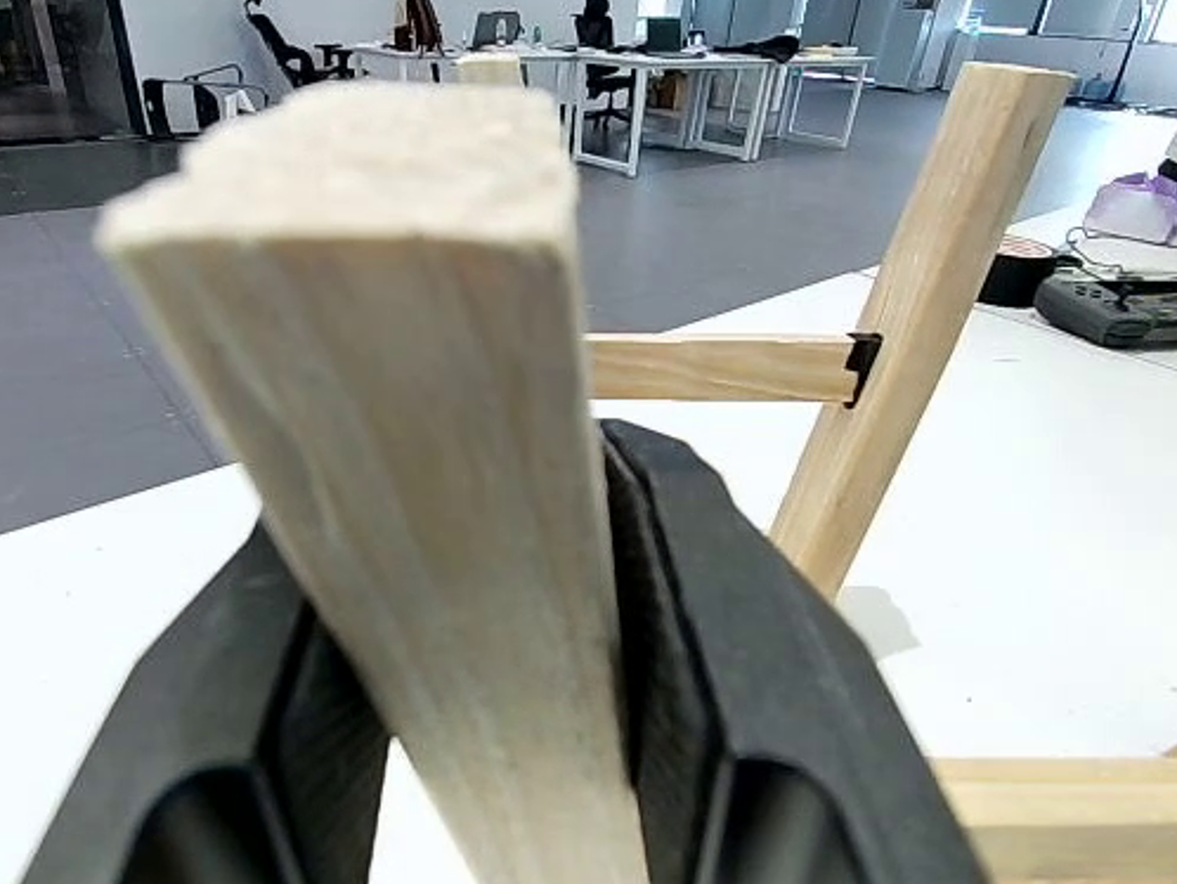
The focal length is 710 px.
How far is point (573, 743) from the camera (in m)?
0.074
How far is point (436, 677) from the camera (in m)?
0.068
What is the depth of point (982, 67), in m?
0.174
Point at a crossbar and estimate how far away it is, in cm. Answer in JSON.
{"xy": [712, 367], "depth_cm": 21.5}
